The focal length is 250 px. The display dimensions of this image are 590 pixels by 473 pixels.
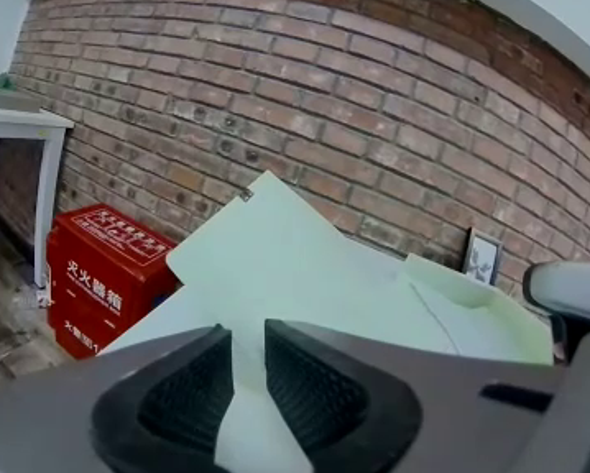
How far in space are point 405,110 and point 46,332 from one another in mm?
1369

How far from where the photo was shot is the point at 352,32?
1.602 ft

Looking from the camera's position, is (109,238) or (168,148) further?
(168,148)

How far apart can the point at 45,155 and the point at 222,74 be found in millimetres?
714

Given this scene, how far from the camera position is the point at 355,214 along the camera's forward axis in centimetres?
60.5

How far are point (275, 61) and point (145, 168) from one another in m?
0.48

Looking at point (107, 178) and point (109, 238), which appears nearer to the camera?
point (109, 238)

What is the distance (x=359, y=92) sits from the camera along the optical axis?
1.737 ft

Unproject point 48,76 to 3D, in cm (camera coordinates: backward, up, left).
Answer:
(-56.6, 63.6, 99.3)

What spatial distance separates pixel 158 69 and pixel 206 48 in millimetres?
164

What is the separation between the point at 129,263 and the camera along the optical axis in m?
0.49

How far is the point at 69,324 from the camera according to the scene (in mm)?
582

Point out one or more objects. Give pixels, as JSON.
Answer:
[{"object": "green sheet", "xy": [265, 470]}]

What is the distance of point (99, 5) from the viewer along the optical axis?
1.581 ft

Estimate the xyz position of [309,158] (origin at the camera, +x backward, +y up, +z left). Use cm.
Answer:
(-58.0, 18.6, -3.9)

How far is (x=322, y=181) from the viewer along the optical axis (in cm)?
59.2

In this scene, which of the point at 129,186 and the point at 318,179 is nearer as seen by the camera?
the point at 318,179

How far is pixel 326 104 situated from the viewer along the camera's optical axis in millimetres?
543
